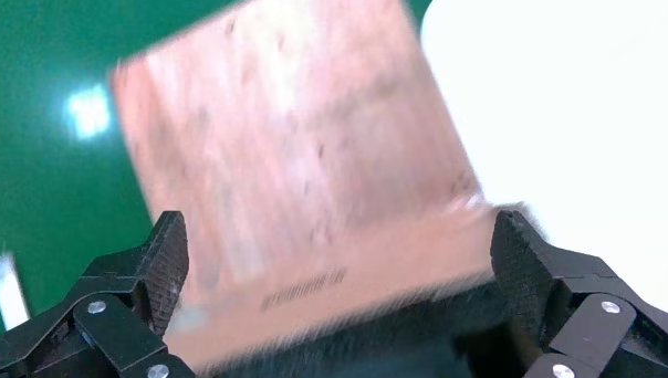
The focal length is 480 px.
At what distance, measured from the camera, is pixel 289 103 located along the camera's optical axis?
41.9 cm

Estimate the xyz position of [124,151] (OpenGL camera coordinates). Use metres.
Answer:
(-0.202, 0.036, -0.450)

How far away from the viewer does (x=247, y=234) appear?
429 mm

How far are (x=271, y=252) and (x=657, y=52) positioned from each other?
34.5cm

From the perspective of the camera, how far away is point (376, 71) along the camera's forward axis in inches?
16.07

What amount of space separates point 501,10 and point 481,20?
0.017m

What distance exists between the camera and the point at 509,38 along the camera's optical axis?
0.400 meters

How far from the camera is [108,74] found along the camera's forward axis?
44.5 centimetres

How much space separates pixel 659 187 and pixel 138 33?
458 millimetres

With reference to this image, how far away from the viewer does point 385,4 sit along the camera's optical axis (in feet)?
1.330

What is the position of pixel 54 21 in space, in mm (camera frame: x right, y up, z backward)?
(-269, 162, -447)

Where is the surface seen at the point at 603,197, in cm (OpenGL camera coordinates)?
(21.1, -0.7, -39.2)

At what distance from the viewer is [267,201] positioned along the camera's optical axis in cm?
42.6

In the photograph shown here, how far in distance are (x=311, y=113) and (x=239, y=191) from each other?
95 mm

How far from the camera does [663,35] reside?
38.3 centimetres

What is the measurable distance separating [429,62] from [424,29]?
2.7 cm

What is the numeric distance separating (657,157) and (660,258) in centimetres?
7.8

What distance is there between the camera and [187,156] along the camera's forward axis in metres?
0.436
